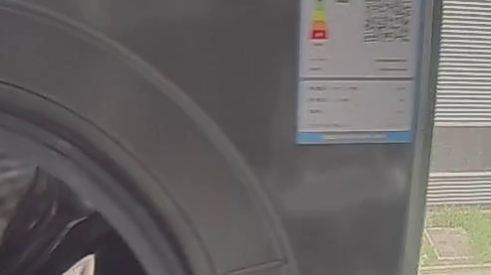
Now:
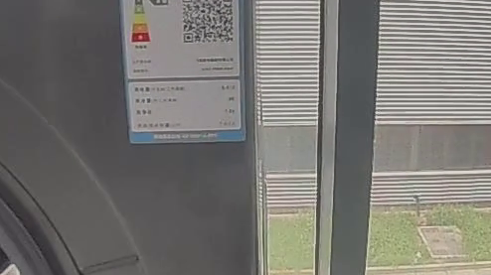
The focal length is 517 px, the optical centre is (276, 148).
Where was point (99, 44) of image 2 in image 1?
[273, 40]
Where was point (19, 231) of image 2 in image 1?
[155, 235]
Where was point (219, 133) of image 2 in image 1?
[387, 134]
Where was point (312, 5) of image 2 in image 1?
hidden
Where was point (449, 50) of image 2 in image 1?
out of view
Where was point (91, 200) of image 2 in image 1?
[245, 202]
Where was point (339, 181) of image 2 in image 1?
hidden
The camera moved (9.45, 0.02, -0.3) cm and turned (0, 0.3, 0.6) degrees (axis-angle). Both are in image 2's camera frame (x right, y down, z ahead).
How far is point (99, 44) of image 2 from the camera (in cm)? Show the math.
Same point in image 1: (273, 40)
Lens distortion: too large to triangulate
Estimated depth ≈ 27.5 cm
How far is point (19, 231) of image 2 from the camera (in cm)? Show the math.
Same point in image 1: (155, 235)
Lens distortion: too large to triangulate
Estimated depth ≈ 31.8 cm
